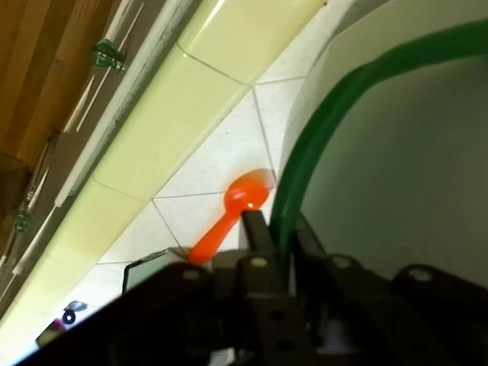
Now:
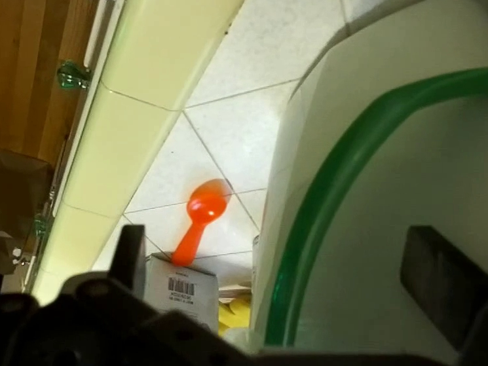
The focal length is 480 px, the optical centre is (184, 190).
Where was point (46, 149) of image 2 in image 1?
[27, 149]
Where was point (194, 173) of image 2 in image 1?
[241, 160]
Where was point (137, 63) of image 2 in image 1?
[224, 26]
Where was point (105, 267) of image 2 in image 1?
[114, 258]
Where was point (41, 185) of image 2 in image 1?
[16, 185]
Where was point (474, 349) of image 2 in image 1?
on the gripper
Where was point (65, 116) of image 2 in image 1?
[52, 117]
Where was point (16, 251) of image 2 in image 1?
out of view
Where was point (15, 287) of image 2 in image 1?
out of view
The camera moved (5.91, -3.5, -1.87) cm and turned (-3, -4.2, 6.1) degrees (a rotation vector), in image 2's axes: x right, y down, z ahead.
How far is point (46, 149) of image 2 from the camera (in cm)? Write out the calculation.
Match in image 1: (27, 149)
Lens distortion: small
Corrected for the turn = (27, 149) rotated by (3, 4.2, -6.1) degrees = (60, 140)
Shift in x = 60 − 46 = 14 px
Pixels from centre = 60 − 184 = -124 px
Depth = (focal length × move right − pixels from centre × move ahead) / shift = (480 × 5.91 − (-124) × (-1.87)) / 14 = (2836.8 − 231.88) / 14 = 2604.92 / 14 = 186.1 cm
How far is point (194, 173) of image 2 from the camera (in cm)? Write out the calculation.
Match in image 1: (241, 160)
Lens distortion: small
Corrected for the turn = (241, 160) rotated by (3, 4.2, -6.1) degrees = (272, 126)
Shift in x = 272 − 194 = 78 px
Pixels from centre = 272 − 184 = 88 px
Depth = (focal length × move right − pixels from centre × move ahead) / shift = (480 × 5.91 − 88 × (-1.87)) / 78 = (2836.8 − (-164.56)) / 78 = 3001.36 / 78 = 38.5 cm
